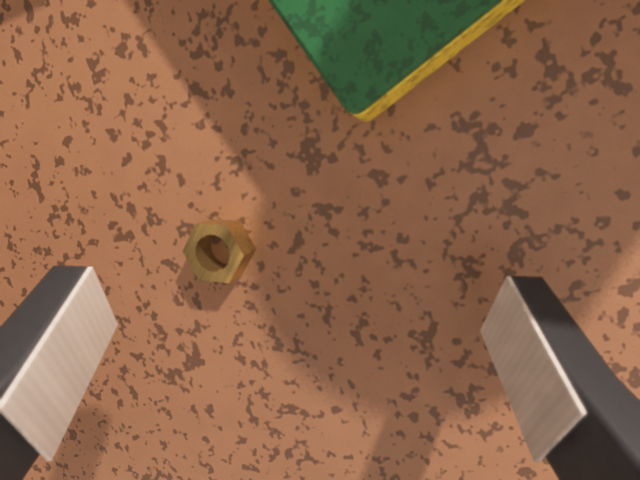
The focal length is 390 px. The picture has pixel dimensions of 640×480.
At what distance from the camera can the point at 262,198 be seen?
0.425 ft

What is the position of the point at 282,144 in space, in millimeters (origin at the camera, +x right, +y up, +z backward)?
(-12, 31, -124)

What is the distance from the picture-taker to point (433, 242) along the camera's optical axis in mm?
118

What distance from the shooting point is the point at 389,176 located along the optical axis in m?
0.12

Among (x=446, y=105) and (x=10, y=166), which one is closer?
(x=446, y=105)

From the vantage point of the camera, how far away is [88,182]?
0.15m

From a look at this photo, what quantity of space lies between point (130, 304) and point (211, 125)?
77 millimetres

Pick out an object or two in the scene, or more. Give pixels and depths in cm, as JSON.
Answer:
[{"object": "nut", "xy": [206, 257], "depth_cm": 13.4}]

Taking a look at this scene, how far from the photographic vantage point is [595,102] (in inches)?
3.98

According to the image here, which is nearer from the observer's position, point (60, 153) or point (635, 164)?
point (635, 164)

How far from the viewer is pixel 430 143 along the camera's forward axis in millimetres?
113

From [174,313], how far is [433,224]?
100 millimetres

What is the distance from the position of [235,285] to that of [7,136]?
0.11m

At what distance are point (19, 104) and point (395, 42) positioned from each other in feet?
0.47

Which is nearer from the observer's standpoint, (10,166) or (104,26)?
(104,26)

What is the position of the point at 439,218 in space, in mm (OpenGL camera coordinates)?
(36, 6, -116)

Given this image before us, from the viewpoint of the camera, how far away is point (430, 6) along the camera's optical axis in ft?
0.28

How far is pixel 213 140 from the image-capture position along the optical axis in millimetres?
130
